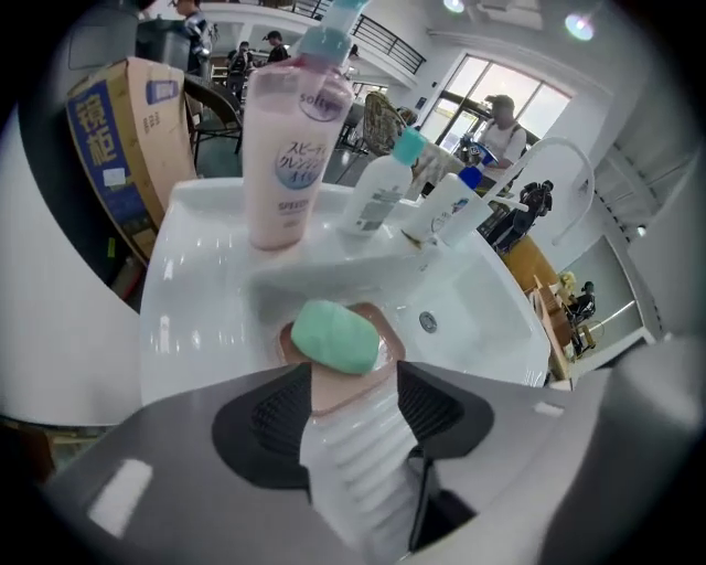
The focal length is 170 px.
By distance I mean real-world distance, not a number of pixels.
Can you estimate how far the spot at 302,243 is from the spot at 321,316? Tell me briefly.

They're about 77 millimeters apart.

Who's farther from the camera here, the spot at 278,153 or the spot at 380,216? Tell me briefly.

It's the spot at 380,216.

For the spot at 381,234 and the spot at 343,332, which is farther from the camera? Tell me briefly.

the spot at 381,234

Estimate how far from the lens the spot at 321,316 is. Tell me briefly.

Maybe 147 millimeters.

how far is the spot at 343,332 from the spot at 380,216 in real life
Tell me briefly.

Close to 135 millimeters.

Give me the range from the camera to the spot at 302,243. Tell me briefly.

164 millimeters.

Please estimate how far the spot at 371,212 lies from the spot at 381,234. Tell me briefly.

My estimate is 61 millimeters.

